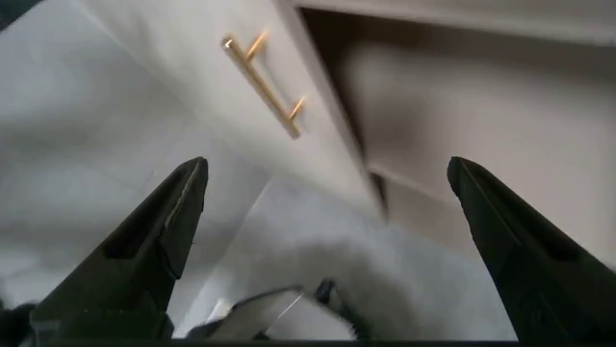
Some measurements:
From the gold handle near (260, 86), how far is pixel (449, 98), in cm? Round it. Tell me briefly. Answer: Somewhere around 35 centimeters.
Need depth of the gold handle near (260, 86) from the camera. Give it in cm. Round it. Tell me briefly. Answer: 31 centimeters.
Which of these two is further from the camera: pixel (239, 118), pixel (147, 131)? Tell me briefly. Answer: Pixel (147, 131) is the more distant one.
Give an estimate of the distance between pixel (63, 93) and pixel (239, 118). Give it in cm. Round it. Tell me briefly. Answer: 29 centimeters or so.
Checking: how far is pixel (63, 93) from my camera right now, in cm? Round it. Tell me briefly. Answer: 52 centimeters, roughly.
From the camera's point of view, which is nearer: pixel (51, 244) or pixel (374, 302)? Tell me briefly. Answer: pixel (51, 244)
